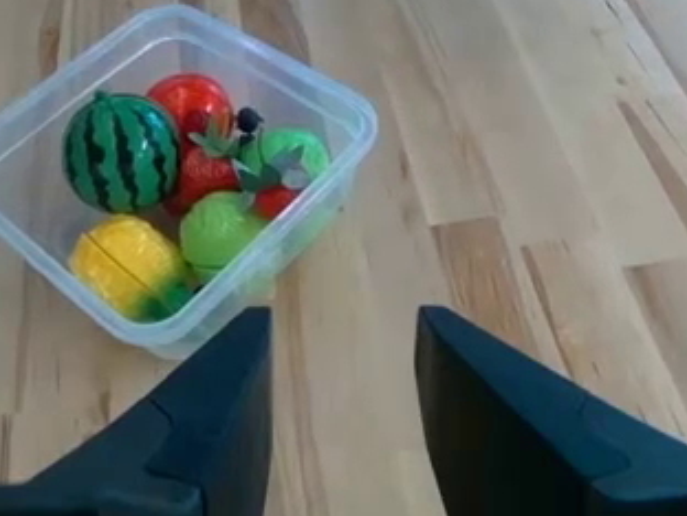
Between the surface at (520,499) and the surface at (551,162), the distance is 15.1 in.
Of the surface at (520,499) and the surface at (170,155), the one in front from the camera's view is the surface at (520,499).
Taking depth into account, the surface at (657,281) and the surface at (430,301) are 4.7 in apart.
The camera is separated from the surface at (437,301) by 15.1 in.
